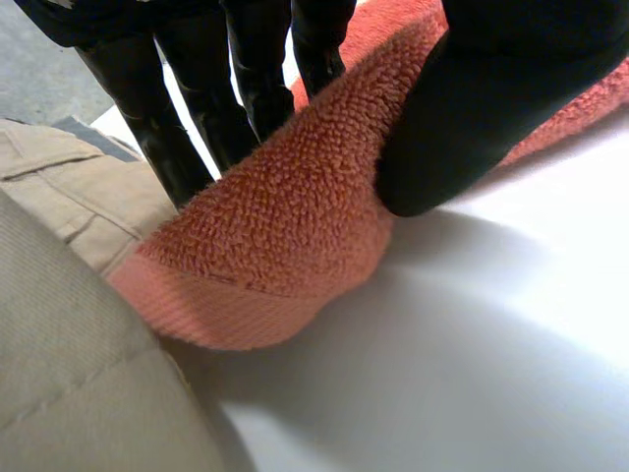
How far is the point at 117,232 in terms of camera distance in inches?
7.06

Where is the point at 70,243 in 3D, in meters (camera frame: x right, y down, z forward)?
(-0.111, 0.002, 0.174)

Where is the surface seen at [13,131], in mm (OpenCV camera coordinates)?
(-179, -64, 226)

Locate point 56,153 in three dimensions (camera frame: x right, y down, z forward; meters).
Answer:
(-0.147, -0.049, 0.217)

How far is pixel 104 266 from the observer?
0.566ft

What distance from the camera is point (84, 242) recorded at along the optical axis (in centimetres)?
17.5

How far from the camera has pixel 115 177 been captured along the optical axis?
0.658 ft

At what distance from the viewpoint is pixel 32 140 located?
22.4 centimetres

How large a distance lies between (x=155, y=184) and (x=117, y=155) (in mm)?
74

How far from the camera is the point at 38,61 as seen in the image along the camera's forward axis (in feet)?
1.631

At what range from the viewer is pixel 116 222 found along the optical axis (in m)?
0.181

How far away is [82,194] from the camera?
19.2 centimetres

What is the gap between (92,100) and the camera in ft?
1.793
